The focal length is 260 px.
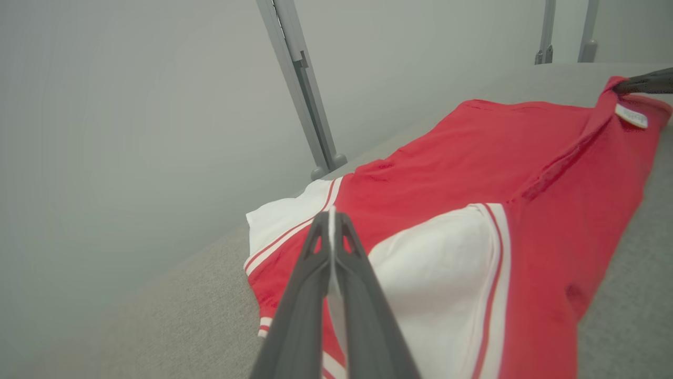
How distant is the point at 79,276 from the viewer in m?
0.45

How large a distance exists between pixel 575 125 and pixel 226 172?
0.55m

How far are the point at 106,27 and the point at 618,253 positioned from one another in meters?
0.65

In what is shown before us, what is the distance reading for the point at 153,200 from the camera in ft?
1.55

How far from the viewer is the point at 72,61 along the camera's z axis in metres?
0.35

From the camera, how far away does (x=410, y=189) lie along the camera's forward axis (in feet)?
0.85

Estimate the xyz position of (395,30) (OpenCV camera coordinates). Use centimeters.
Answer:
(14.4, -41.5, 61.7)

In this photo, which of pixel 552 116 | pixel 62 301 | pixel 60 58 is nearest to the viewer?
pixel 552 116

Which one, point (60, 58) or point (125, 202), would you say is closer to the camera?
point (60, 58)

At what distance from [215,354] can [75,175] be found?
42.7 cm

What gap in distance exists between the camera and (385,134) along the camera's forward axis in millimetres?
714

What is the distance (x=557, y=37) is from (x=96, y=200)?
150.5 centimetres

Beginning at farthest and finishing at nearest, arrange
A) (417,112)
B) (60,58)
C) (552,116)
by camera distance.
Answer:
(417,112), (60,58), (552,116)

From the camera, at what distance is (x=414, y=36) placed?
0.65m

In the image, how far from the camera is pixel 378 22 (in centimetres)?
58.9

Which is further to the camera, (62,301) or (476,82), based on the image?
(476,82)

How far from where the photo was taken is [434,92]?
29.47 inches

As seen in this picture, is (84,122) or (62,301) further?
(62,301)

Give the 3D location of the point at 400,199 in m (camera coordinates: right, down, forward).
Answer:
(0.062, -0.002, 0.252)

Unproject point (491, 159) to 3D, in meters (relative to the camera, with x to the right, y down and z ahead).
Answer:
(0.160, -0.044, 0.263)

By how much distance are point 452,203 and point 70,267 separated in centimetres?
62.4

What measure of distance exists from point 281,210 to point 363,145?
43.5cm

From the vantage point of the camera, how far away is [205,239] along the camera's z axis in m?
0.55
